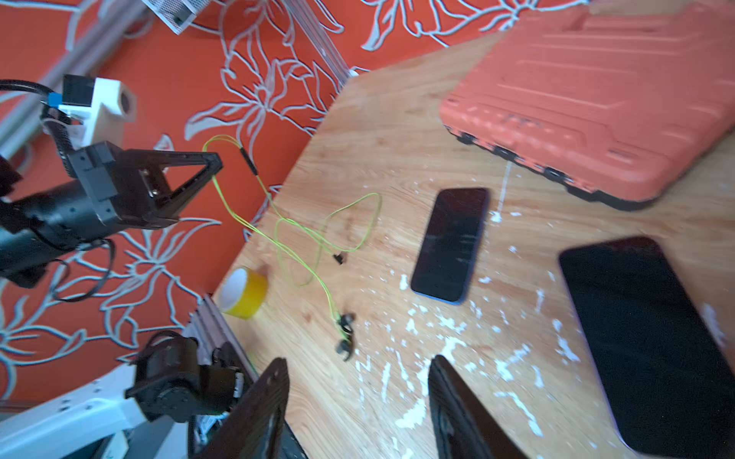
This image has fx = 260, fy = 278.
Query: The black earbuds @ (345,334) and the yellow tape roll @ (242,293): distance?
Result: Straight line: 9.1 inches.
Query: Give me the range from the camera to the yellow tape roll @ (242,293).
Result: That's 19.0 inches.
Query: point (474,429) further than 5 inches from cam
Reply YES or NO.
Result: NO
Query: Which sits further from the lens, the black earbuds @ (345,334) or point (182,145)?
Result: Looks like point (182,145).
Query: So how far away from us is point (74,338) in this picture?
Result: It's 20.5 inches away.
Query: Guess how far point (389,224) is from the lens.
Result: Somewhere near 16.3 inches.
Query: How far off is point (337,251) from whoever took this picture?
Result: That's 17.9 inches.
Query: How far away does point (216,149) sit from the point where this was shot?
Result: Depth: 24.7 inches.
